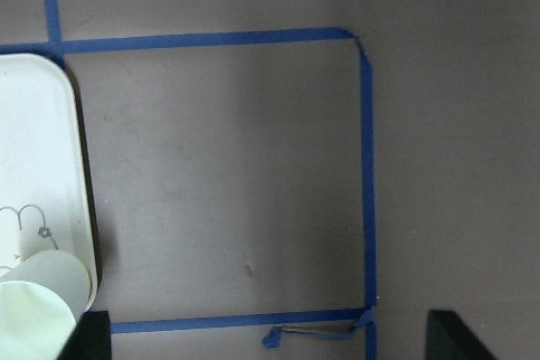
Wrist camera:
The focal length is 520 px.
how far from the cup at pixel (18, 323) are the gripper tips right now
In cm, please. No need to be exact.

32 centimetres

